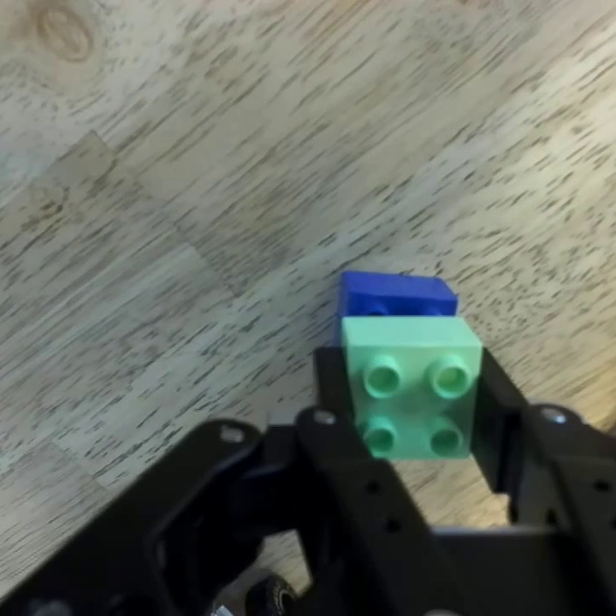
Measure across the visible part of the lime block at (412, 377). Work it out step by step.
Actual size: about 3.5 cm
Endpoints: (412, 316), (412, 458)
Apparent size = 458 - 316 = 142 px
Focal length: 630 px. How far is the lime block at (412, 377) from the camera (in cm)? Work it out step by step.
Distance from the camera = focal length * actual size / apparent size = 630 * 3.5 / 142 = 15.5 cm
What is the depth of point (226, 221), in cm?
18.2
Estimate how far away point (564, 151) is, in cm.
17.7
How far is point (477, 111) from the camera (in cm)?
17.2
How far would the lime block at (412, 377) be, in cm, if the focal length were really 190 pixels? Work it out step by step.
Distance from the camera = focal length * actual size / apparent size = 190 * 3.5 / 142 = 4.7 cm
